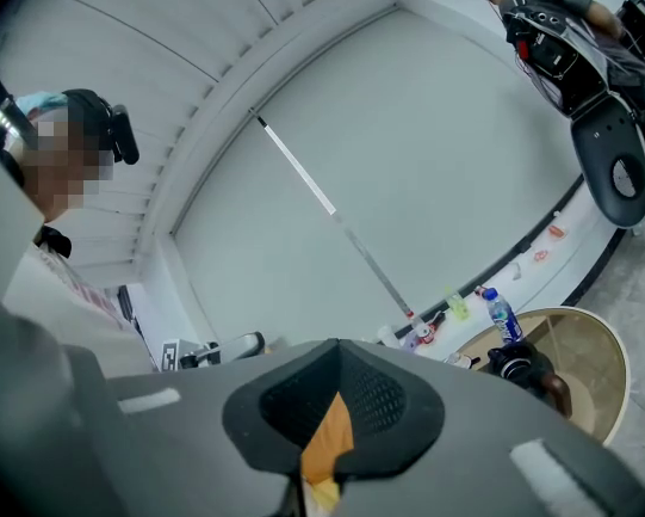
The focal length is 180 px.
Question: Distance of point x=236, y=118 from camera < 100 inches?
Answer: Yes

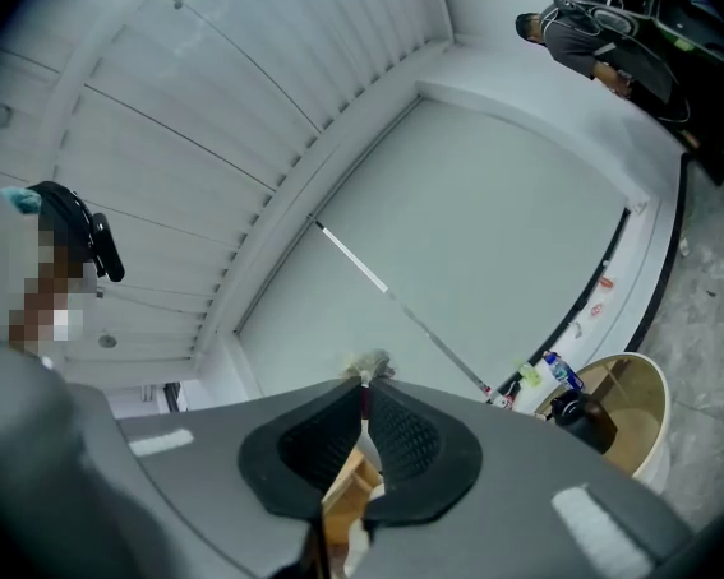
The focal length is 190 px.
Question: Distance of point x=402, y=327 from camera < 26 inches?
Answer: No

